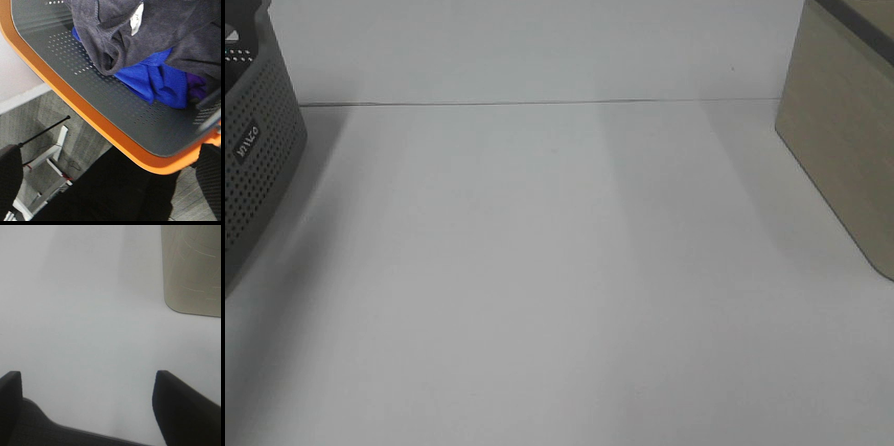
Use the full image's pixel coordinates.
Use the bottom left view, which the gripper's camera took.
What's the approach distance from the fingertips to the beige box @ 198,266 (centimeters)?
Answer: approximately 21.8 centimeters
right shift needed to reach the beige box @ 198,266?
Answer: yes
